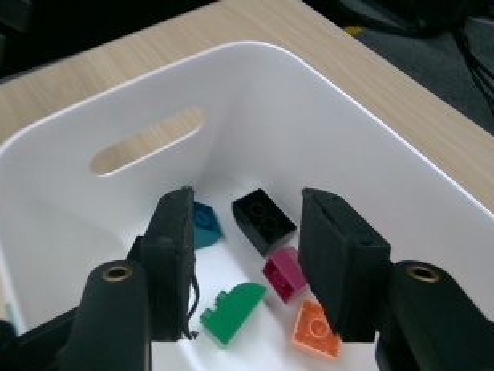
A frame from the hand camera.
- Measure the width of the black brick from the image. (in cm) Tell me briefly.
- 4.6 cm, roughly.
